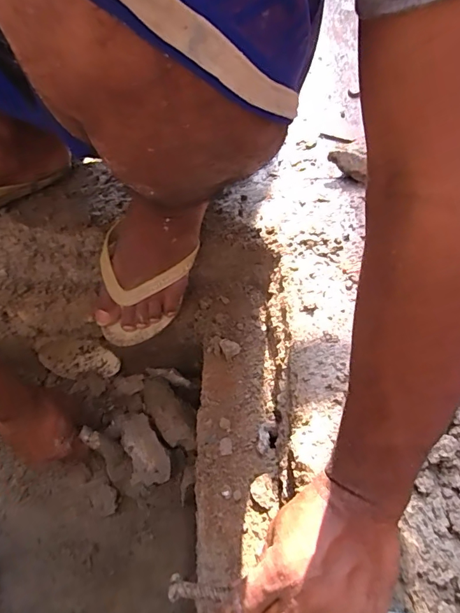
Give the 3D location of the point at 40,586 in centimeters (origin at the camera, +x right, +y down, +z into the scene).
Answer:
(-23.0, 33.9, 52.6)

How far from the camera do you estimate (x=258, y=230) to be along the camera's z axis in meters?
0.56

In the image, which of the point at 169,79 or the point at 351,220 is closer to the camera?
the point at 169,79

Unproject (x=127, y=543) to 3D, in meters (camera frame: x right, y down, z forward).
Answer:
(-0.130, 0.301, 0.552)

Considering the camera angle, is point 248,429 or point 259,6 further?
point 248,429

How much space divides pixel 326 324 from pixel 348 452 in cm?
18.4

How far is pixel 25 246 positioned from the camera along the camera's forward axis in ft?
1.84

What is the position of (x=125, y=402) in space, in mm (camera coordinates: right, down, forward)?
(-155, 143, 646)

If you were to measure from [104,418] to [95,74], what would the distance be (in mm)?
576

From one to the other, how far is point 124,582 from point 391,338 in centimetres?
49.0

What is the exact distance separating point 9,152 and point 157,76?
0.47 meters

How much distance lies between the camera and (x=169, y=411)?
0.58 metres

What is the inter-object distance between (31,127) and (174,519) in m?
0.55

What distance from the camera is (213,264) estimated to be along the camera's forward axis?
0.56m

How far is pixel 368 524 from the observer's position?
1.021 ft

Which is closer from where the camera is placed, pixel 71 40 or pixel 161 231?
pixel 71 40

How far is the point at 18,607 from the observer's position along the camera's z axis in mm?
512

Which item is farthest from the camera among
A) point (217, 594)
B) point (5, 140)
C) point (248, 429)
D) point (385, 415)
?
point (5, 140)

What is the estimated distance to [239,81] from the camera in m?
0.16

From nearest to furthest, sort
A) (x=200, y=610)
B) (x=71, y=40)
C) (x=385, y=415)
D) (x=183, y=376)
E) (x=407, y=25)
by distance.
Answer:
(x=71, y=40) < (x=407, y=25) < (x=385, y=415) < (x=200, y=610) < (x=183, y=376)

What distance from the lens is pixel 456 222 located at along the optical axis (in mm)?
170

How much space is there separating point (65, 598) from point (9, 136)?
0.56 m

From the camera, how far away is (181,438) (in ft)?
1.86
